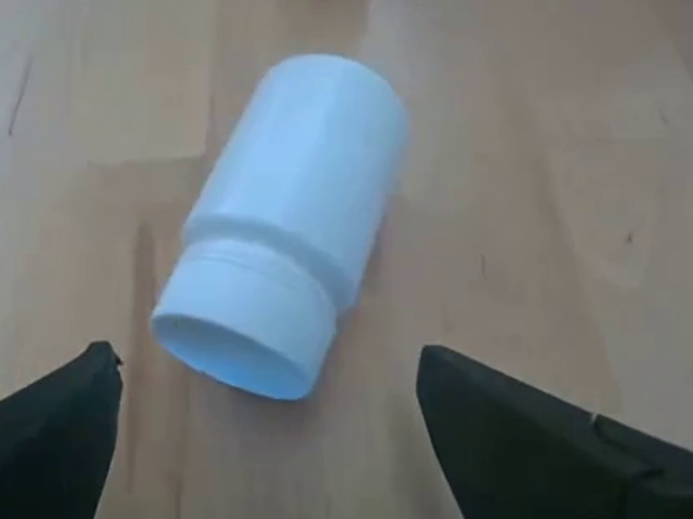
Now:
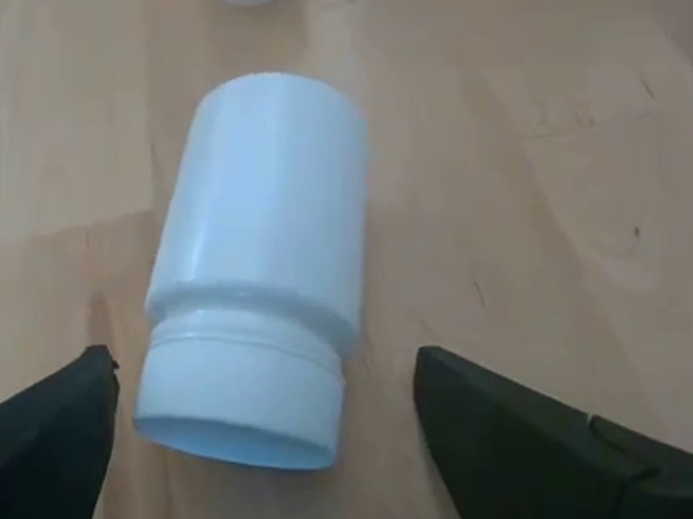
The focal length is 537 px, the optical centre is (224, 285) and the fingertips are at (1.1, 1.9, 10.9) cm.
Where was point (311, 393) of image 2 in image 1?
[303, 323]
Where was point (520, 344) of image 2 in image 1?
[506, 330]
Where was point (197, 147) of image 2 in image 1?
[251, 111]
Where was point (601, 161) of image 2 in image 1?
[611, 175]
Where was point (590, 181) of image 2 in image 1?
[598, 191]
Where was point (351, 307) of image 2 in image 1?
[355, 264]
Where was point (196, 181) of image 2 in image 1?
[244, 137]
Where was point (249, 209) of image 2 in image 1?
[286, 165]
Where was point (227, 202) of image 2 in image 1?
[269, 157]
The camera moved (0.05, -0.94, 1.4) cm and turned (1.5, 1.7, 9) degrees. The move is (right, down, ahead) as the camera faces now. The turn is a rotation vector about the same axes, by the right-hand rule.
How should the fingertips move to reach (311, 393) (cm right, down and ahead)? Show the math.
Match in image 1: (303, 323)
Lens distortion: small
Corrected for the turn = (303, 323) rotated by (-1.5, -1.7, -9) degrees = (293, 325)
Disparity in y = 325 − 393 = -68 px
Pixels from centre = 325 − 285 = 40 px
Depth = (focal length × move down − pixels from centre × move ahead) / disparity = (537 × (-0.94) − 40 × 1.4) / (-68) = (-504.78 − 56) / (-68) = -560.78 / (-68) = 8.2 cm
Right of the camera = (x − centre x) × depth / focal length = (311 − 224) × 8.2 / 537 = 1.3 cm
Down from the camera = (y − centre y) × depth / focal length = (393 − 285) × 8.2 / 537 = 1.6 cm
From the fingertips = (right, down, depth) − fingertips = (1.3, 1.6, 8.2) − (1.1, 1.9, 10.9) = (0.2, -0.3, -2.7) cm
Between the fingers? maybe
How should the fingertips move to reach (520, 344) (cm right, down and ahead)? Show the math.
Match in image 1: (506, 330)
Lens distortion: small
Corrected for the turn = (506, 330) rotated by (-1.5, -1.7, -9) degrees = (491, 300)
Disparity in y = 300 − 344 = -44 px
Pixels from centre = 300 − 285 = 15 px
Depth = (focal length × move down − pixels from centre × move ahead) / disparity = (537 × (-0.94) − 15 × 1.4) / (-44) = (-504.78 − 21) / (-44) = -525.78 / (-44) = 11.9 cm
Right of the camera = (x − centre x) × depth / focal length = (520 − 224) × 11.9 / 537 = 6.6 cm
Down from the camera = (y − centre y) × depth / focal length = (344 − 285) × 11.9 / 537 = 1.3 cm
From the fingertips = (right, down, depth) − fingertips = (6.6, 1.3, 11.9) − (1.1, 1.9, 10.9) = (5.5, -0.6, 1.0) cm
Between the fingers? no
